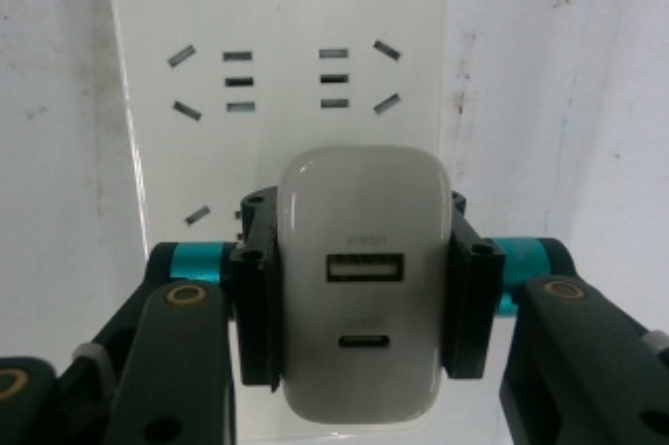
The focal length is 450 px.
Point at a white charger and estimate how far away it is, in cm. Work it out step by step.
Pixel: (365, 201)
Endpoints: (364, 147), (364, 423)
Size in the image = 423 - 147 = 276 px
True size ~ 5.8 cm
Depth = focal length * true size / size in the image = 450 * 5.8 / 276 = 9.5 cm
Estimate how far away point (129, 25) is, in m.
0.114
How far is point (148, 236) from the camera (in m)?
0.129
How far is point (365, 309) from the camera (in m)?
0.092
